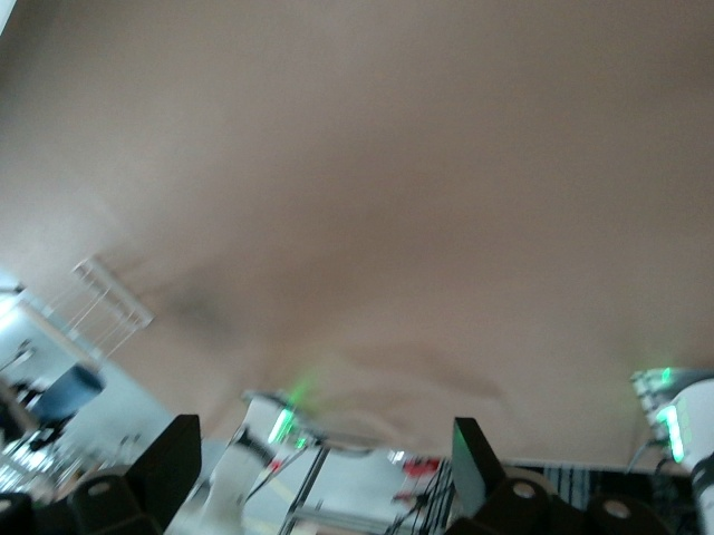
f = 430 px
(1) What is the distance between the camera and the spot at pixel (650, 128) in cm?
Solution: 44.0 cm
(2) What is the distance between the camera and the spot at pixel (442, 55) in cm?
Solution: 47.3 cm
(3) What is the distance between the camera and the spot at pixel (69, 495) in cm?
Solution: 10.3 cm
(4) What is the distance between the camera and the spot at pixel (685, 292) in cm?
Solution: 53.8 cm
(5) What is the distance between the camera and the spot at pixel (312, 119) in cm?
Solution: 59.1 cm
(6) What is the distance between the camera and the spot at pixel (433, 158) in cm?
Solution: 55.7 cm
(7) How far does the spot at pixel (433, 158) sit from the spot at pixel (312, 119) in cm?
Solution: 17.4 cm
